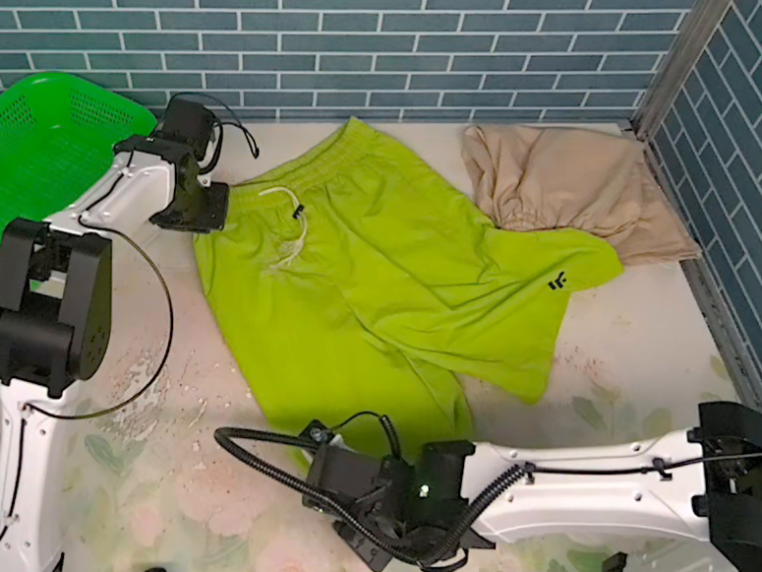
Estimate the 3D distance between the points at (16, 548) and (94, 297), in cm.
24.4
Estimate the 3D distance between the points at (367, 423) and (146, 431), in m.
0.317
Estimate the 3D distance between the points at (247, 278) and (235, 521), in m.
0.315
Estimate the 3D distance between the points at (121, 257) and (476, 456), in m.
0.637
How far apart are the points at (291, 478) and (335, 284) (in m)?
0.416
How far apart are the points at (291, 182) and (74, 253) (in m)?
0.571
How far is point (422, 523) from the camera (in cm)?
58.8
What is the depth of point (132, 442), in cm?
89.5
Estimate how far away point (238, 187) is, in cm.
114.6
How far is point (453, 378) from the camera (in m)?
0.933
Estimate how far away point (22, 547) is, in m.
0.643
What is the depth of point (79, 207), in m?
0.667
